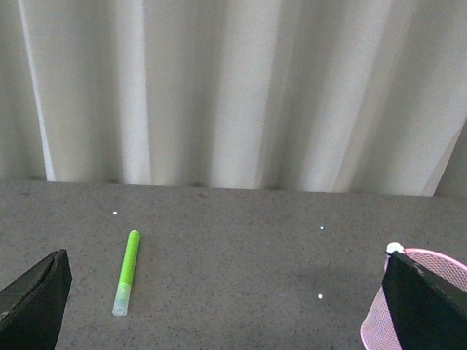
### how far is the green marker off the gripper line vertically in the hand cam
Measured in the wrist cam image, the green marker's vertical distance from the end effector's aim line is 25.5cm down.

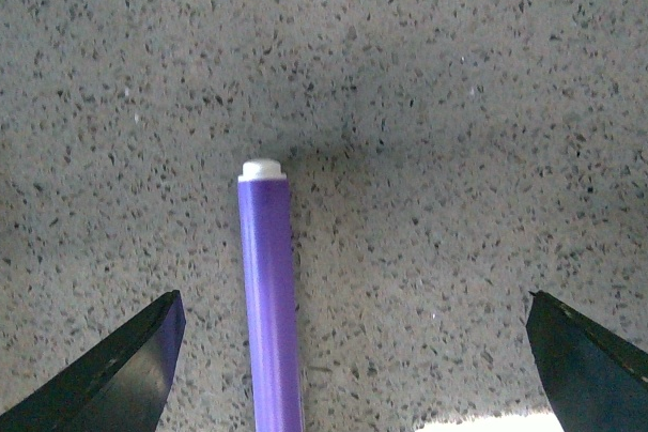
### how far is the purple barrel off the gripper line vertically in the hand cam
Measured in the wrist cam image, the purple barrel's vertical distance from the end effector's aim line is 2.8cm down.

